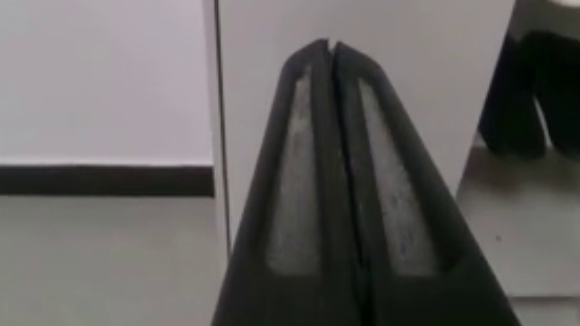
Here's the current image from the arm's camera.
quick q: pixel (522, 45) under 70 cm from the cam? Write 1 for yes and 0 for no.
0
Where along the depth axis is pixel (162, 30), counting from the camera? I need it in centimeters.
95
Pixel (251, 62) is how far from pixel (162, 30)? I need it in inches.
15
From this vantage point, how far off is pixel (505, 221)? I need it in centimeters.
104
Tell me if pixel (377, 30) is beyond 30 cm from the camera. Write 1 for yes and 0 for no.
1
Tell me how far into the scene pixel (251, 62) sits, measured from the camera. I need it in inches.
24
